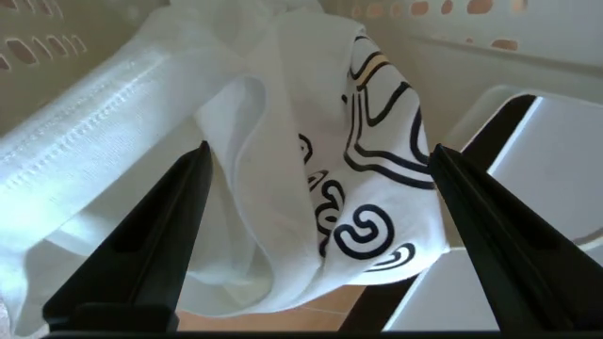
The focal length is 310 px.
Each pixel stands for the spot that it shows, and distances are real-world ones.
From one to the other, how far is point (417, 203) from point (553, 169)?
0.59m

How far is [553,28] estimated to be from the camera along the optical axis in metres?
0.24

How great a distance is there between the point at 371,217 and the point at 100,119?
0.13m

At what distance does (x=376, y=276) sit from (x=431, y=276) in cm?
58.6

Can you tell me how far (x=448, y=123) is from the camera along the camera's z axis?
27.3cm

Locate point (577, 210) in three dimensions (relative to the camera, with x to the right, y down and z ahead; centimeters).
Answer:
(48.2, 7.2, 53.2)

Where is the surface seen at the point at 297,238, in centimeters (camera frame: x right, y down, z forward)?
(-0.2, 3.5, 15.6)

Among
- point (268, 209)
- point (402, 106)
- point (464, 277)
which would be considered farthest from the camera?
point (464, 277)

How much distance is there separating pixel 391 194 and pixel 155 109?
123mm

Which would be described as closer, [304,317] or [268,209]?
[268,209]

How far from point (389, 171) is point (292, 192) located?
0.06 metres

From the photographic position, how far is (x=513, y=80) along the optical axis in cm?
25.5

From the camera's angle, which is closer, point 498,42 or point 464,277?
point 498,42

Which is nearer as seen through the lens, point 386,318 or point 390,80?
point 390,80

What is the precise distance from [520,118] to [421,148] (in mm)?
640

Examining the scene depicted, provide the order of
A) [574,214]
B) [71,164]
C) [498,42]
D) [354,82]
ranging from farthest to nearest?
[574,214], [498,42], [354,82], [71,164]

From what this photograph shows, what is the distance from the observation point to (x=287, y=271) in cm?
15.3

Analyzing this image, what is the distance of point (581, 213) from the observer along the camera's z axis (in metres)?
0.53

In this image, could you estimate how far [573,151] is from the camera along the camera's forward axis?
56.8 cm

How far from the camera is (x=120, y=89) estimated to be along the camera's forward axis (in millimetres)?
114

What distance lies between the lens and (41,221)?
118mm

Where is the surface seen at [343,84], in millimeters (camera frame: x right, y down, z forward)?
(31, -63, 227)

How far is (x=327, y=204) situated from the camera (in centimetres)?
17.1
